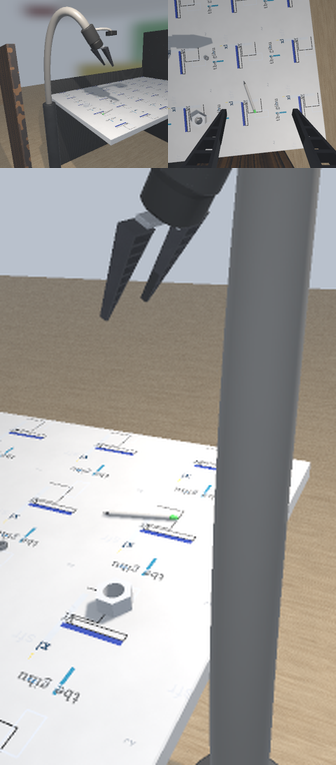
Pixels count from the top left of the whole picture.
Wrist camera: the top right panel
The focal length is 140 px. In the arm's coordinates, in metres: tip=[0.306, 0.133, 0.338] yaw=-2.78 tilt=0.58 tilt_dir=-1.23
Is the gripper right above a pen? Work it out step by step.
Pen: at (249, 97)
Going straight down, the gripper lands at: (252, 97)
Offset right in the image ≈ -0.010 m
Offset up in the image ≈ -0.001 m
Image right, in the arm's axes = (cos(yaw), sin(yaw)) = (cos(-2.78), sin(-2.78)) = (-0.935, -0.354)
Image up, in the arm's axes = (-sin(yaw), cos(yaw)) = (0.354, -0.935)
Move = offset right * image right + offset up * image up = -0.010 * (-0.935, -0.354) + (-0.001) * (0.354, -0.935) = (0.009, 0.004) m
Target = tip + move = (0.306, 0.133) + (0.009, 0.004) = (0.315, 0.137) m
Length of the move = sqrt(0.009^2 + 0.004^2) = 0.010 m
Lined up (within 0.02 m)? 0.010 < 0.02, so yes
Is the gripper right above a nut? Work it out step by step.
Nut: at (195, 120)
Going straight down, the gripper lands at: (252, 97)
Offset right in the image ≈ -0.179 m
Offset up in the image ≈ -0.069 m
Image right, in the arm's axes = (cos(yaw), sin(yaw)) = (cos(-2.78), sin(-2.78)) = (-0.935, -0.354)
Image up, in the arm's axes = (-sin(yaw), cos(yaw)) = (0.354, -0.935)
Move = offset right * image right + offset up * image up = -0.179 * (-0.935, -0.354) + (-0.069) * (0.354, -0.935) = (0.143, 0.128) m
Target = tip + move = (0.306, 0.133) + (0.143, 0.128) = (0.449, 0.261) m
Length of the move = sqrt(0.143^2 + 0.128^2) = 0.192 m
Lined up (within 0.02 m)? 0.192 >= 0.02, so no
